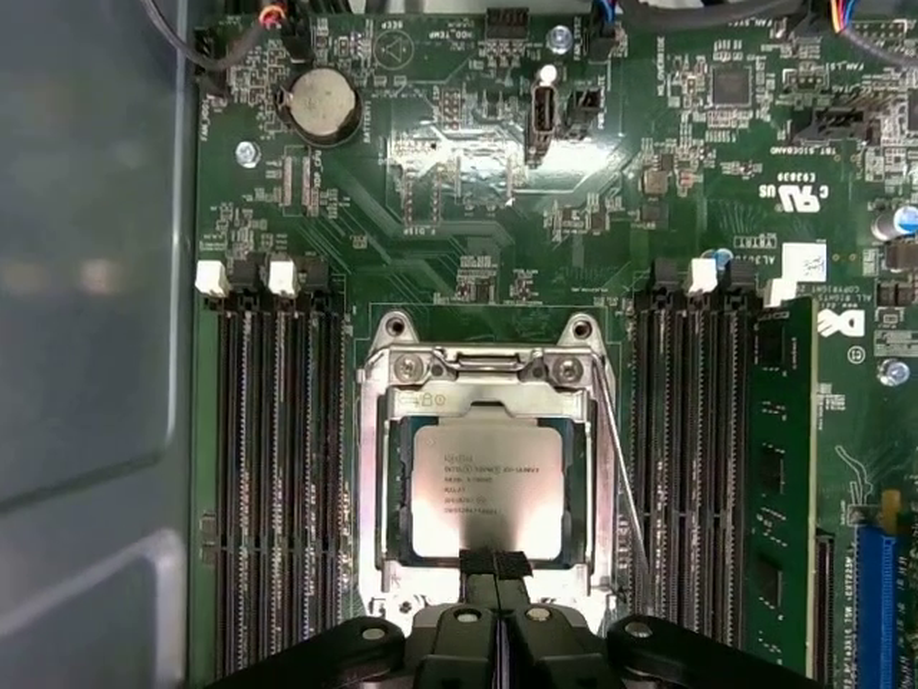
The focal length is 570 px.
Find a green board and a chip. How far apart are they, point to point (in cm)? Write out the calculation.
Green board: at (428, 214), depth: about 17.1 cm
Chip: at (732, 82), depth: about 16.9 cm
Gap in the image plane: about 10.0 cm
Depth gap = 17.1 - 16.9 = 0.2 cm
Distance = sqrt(gap in the image plane^2 + depth gap^2) = sqrt(10.0^2 + 0.2^2) = 10.0 cm
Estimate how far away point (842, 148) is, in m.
0.168
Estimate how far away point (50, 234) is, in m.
0.118
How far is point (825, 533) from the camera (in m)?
0.161
